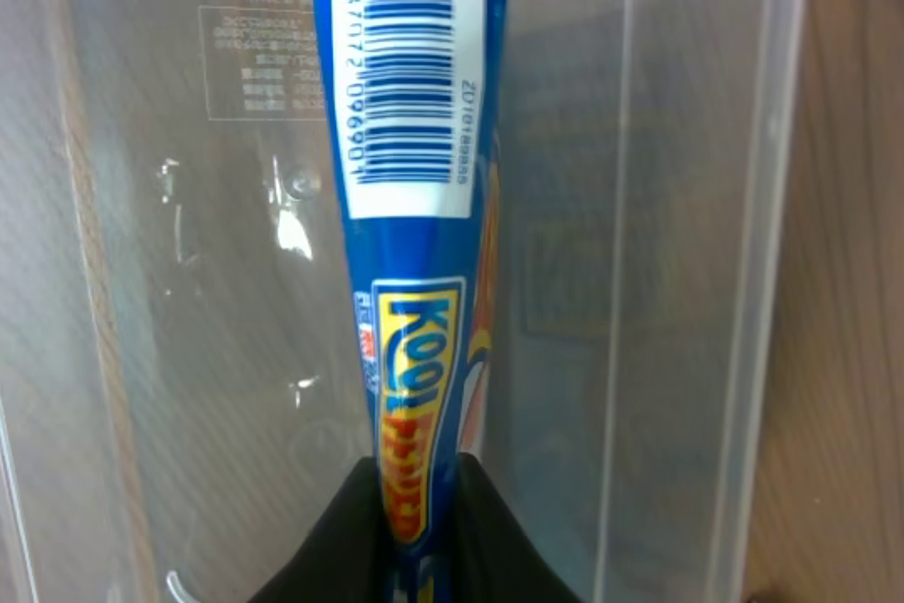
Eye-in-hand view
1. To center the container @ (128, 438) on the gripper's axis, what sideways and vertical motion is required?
left: 8.5 cm, then down: 3.2 cm
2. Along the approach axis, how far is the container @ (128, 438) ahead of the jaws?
5.5 cm
